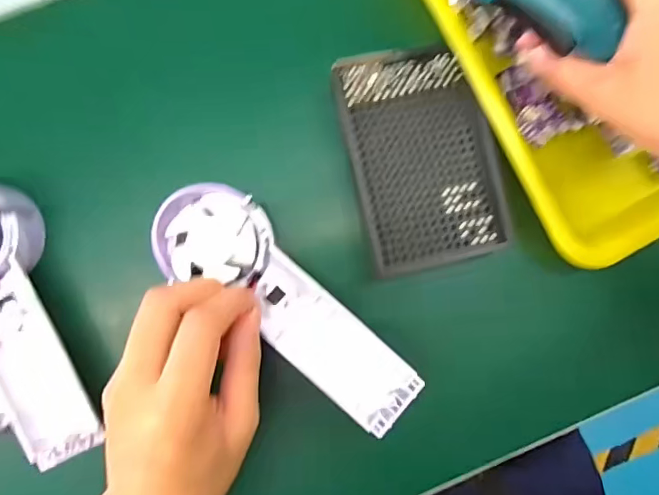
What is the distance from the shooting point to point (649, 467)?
103.1 centimetres

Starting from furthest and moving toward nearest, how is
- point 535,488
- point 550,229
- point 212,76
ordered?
1. point 212,76
2. point 535,488
3. point 550,229

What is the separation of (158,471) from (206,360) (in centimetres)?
5.3

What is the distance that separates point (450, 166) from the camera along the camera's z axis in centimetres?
31.0

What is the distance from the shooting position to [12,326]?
0.907 feet

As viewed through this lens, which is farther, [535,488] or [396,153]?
[535,488]

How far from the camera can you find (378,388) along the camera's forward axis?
10.89 inches

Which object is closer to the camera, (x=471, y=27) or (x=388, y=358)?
(x=388, y=358)

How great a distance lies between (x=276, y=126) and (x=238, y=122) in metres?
0.04

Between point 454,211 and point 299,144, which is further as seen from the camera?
point 299,144

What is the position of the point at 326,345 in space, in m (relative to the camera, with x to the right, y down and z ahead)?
(-0.001, 0.057, 0.275)

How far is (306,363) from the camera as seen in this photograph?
272mm

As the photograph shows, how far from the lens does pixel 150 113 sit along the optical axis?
0.42 metres

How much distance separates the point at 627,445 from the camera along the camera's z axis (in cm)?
105.5

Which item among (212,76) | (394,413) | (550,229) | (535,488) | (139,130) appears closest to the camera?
(394,413)

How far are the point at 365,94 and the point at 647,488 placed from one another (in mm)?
1147

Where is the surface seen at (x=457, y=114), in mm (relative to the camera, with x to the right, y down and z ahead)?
(84, -87, 310)

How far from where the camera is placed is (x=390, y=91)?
307mm

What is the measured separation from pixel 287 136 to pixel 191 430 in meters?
0.37

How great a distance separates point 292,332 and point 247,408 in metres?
0.05

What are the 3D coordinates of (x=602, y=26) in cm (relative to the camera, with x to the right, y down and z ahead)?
(13.7, -11.0, 23.6)

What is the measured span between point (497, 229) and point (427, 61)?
118 millimetres

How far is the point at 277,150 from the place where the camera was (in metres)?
0.52
